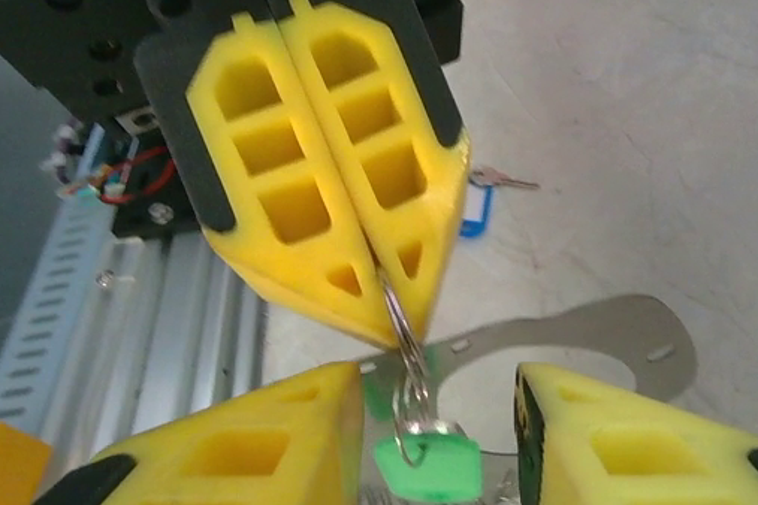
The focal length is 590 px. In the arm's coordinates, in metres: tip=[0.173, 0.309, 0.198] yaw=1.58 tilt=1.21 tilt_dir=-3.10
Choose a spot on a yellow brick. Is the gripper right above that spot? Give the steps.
Yellow brick: pixel (3, 460)
Spot straight below the gripper: (447, 425)
Gap right in the picture ≈ -0.211 m
Gap up in the picture ≈ 0.046 m (measured parallel to the ground, though from here the point appears below the landing spot)
Picture right, in the arm's axes = (cos(yaw), sin(yaw)) = (cos(1.58), sin(1.58)) = (-0.009, 1.000)
Picture up, in the arm's axes = (-sin(yaw), cos(yaw)) = (-1.000, -0.009)
Move = gap right × picture right + gap up × picture up = -0.211 × (-0.009, 1.000) + 0.046 × (-1.000, -0.009) = (-0.044, -0.211) m
Goal = tip + move = (0.173, 0.309) + (-0.044, -0.211) = (0.129, 0.098) m
Length of the move = √((-0.044)² + (-0.211)²) = 0.216 m
Lined up (within 0.02 m)? 0.216 ≥ 0.02, so no
